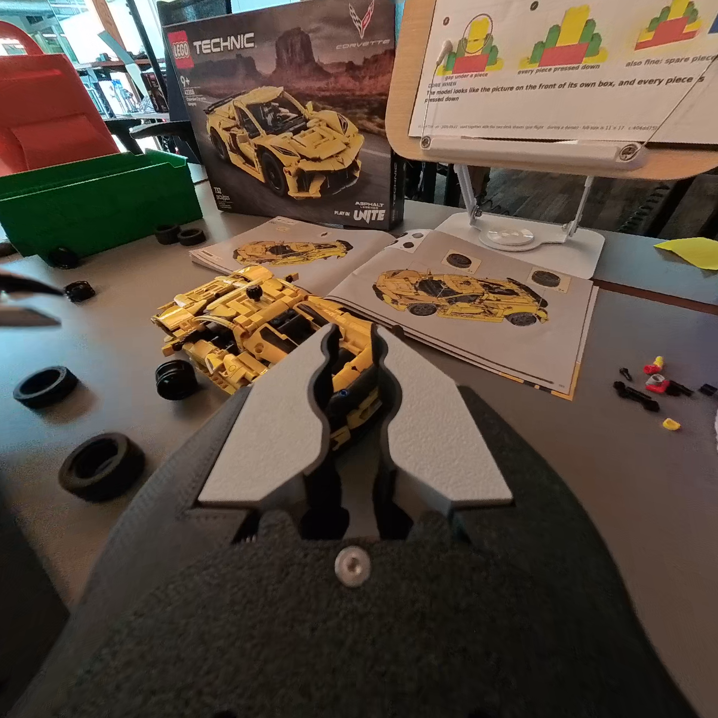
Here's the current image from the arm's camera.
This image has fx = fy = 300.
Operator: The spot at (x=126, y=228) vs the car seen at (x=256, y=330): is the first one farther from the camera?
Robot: Yes.
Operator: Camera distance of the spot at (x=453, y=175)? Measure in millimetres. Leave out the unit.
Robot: 1507
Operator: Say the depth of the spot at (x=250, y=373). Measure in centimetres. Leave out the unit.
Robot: 22.2
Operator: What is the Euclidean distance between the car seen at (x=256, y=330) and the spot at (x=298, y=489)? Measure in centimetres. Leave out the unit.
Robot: 18.4
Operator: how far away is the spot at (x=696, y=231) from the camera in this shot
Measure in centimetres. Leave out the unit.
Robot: 180.1
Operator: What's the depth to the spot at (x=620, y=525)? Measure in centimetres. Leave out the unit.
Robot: 17.9
